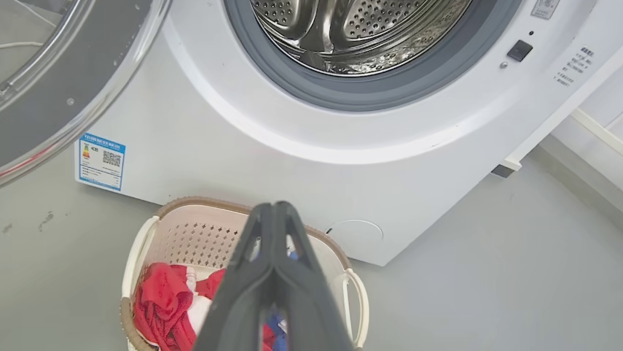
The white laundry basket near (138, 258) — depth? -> approximately 39.3 centimetres
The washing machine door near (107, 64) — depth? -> approximately 29.3 centimetres
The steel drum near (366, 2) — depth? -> approximately 78.4 centimetres
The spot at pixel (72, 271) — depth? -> approximately 49.9 centimetres
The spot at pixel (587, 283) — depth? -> approximately 108.4 centimetres
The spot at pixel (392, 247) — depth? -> approximately 69.2 centimetres
